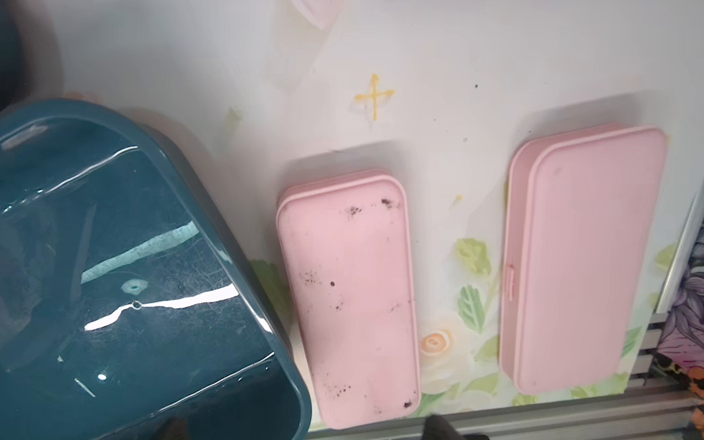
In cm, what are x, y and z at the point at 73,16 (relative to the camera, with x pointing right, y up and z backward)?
(-16.6, 11.4, -18.0)

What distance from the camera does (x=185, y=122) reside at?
0.691ft

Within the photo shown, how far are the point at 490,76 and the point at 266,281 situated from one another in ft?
0.692

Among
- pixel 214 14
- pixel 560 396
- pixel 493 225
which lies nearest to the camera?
pixel 214 14

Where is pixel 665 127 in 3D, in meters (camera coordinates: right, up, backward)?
(0.221, 0.061, -0.277)

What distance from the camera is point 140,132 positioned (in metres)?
0.147

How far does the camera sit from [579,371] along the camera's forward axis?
1.022 ft

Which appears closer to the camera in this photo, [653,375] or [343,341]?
[343,341]

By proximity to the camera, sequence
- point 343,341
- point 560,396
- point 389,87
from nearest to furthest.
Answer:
1. point 389,87
2. point 343,341
3. point 560,396

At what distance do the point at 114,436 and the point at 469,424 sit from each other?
35.9 centimetres

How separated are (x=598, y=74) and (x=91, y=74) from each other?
0.334m

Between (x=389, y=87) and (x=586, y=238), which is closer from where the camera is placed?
(x=389, y=87)

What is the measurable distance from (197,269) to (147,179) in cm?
7.2

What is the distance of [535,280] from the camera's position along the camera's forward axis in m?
0.270

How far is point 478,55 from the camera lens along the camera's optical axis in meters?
0.236

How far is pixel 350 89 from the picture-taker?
0.742ft

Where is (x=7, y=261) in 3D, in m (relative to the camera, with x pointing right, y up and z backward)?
(-0.261, -0.029, -0.212)

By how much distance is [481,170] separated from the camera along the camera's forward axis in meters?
0.262

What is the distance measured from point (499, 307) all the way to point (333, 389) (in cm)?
15.9

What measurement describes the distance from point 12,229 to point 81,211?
0.055 metres

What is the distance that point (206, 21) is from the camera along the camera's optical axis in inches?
7.76

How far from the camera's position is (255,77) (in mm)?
212

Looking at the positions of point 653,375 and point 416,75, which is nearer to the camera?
point 416,75
